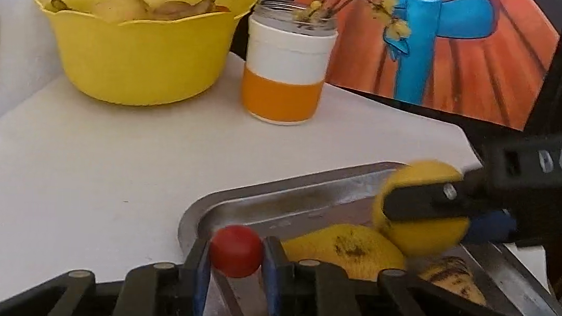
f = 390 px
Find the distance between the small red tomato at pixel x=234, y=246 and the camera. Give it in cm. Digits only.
13.9

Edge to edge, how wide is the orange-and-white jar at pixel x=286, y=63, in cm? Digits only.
7.4

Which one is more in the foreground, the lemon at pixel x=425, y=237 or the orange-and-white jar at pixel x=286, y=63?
lemon

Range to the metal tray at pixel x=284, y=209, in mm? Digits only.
250

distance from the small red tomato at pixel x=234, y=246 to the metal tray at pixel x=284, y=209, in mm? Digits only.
115

